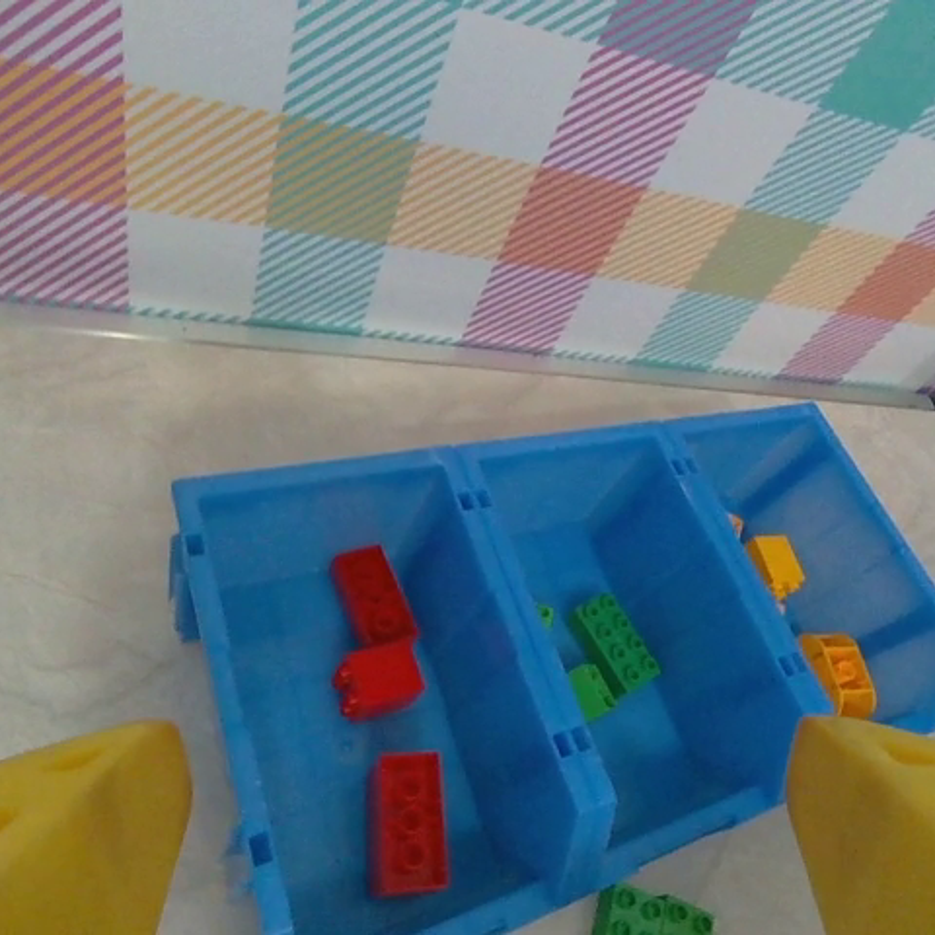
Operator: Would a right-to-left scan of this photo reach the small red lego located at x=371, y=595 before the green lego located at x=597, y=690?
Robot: no
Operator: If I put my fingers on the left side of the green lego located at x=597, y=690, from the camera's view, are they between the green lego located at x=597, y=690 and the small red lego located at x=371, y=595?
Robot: yes
